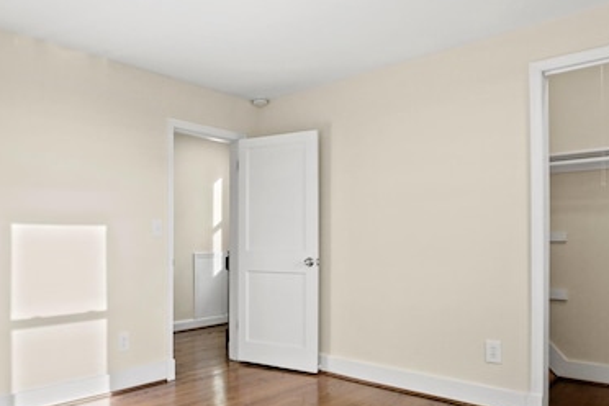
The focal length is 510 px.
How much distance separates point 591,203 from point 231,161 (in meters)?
2.92

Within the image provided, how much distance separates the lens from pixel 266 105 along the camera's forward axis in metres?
4.80

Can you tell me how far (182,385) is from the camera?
3695mm

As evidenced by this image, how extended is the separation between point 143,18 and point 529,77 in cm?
235

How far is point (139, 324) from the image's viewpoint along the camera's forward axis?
12.0ft

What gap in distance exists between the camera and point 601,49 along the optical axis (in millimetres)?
3209

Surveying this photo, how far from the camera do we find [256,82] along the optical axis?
4.26 m

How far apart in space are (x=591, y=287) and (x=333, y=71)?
260 cm

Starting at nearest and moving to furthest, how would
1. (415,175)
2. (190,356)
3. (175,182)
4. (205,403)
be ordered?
(205,403) < (415,175) < (190,356) < (175,182)

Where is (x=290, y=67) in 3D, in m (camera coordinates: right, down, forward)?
(-0.13, -1.01, 3.96)

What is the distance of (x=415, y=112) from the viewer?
3915 millimetres

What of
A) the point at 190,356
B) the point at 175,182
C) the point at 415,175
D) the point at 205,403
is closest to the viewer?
the point at 205,403

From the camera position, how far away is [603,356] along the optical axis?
4.19 meters

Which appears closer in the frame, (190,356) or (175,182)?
(190,356)

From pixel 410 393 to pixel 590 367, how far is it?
1519mm

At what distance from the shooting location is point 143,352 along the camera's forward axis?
367cm

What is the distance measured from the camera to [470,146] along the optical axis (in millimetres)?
3653

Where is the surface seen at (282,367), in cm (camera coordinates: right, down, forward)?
(-20, 141, 430)

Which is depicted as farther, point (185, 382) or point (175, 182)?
point (175, 182)

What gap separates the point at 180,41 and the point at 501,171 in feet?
7.28

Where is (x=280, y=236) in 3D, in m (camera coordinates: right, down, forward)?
(-0.22, 0.29, 4.40)

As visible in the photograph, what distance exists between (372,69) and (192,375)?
279 cm
